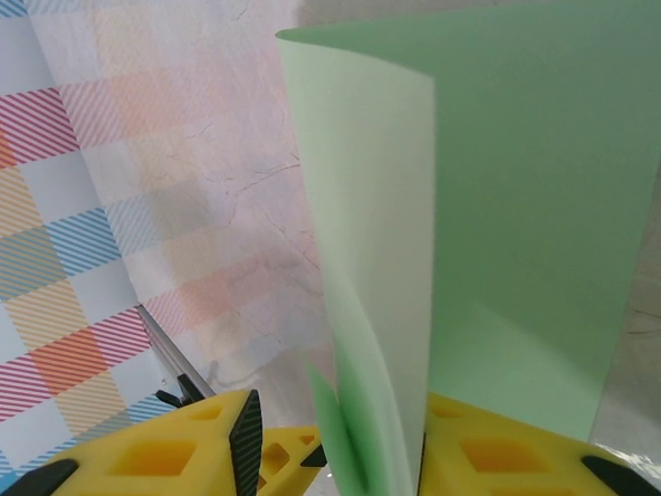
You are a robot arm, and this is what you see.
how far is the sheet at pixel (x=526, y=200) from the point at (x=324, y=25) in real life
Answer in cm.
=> approx. 7.0 cm
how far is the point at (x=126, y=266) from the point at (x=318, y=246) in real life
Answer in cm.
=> approx. 54.3 cm
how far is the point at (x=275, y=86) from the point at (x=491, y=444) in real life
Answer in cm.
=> approx. 12.2 cm
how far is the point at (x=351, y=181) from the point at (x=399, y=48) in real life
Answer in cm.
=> approx. 3.7 cm
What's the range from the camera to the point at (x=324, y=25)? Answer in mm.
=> approx. 116 mm
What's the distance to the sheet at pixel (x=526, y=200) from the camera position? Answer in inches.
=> approx. 3.4 in
